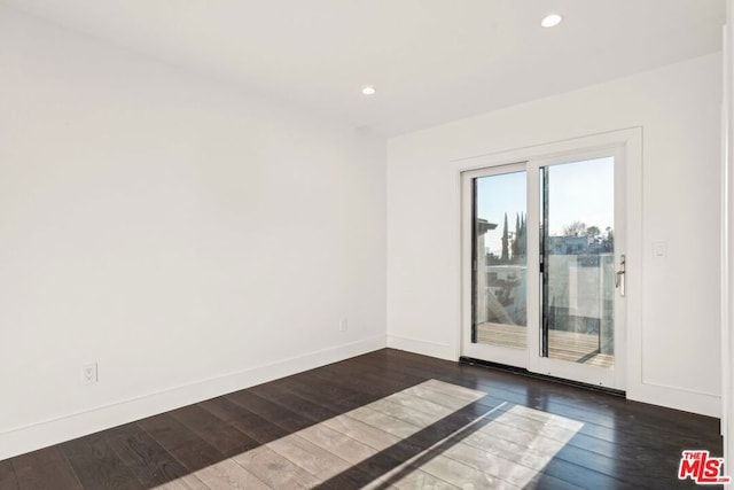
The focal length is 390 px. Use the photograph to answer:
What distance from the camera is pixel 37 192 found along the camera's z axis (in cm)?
233

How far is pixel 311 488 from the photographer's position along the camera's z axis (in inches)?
76.5

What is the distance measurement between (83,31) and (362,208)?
9.35 ft

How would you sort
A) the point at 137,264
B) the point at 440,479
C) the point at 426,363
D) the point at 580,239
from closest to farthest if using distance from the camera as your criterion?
1. the point at 440,479
2. the point at 137,264
3. the point at 580,239
4. the point at 426,363

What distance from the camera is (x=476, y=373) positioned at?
3.72m

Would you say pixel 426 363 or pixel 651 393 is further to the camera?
pixel 426 363

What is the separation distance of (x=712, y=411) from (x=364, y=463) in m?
2.50

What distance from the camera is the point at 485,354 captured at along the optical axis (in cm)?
405

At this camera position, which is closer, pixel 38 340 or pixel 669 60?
pixel 38 340

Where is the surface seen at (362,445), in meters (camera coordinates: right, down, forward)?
(-0.02, 1.22, 2.35)

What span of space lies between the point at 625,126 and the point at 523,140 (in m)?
0.82

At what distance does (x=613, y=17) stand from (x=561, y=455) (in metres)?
2.61

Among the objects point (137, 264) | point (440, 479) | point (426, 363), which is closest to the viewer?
point (440, 479)

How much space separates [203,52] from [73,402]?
2.47 metres

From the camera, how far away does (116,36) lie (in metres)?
2.54

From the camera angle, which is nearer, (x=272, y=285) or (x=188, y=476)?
(x=188, y=476)

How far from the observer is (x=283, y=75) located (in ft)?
10.2

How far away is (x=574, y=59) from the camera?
2.83 metres

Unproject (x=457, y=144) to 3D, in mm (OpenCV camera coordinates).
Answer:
(969, -1086, 4176)

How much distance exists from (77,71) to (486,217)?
11.9 feet

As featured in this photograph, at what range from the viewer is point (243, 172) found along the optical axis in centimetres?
336

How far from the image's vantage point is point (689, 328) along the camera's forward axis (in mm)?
2832

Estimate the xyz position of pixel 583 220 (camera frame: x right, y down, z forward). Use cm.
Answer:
(191, -21, 342)
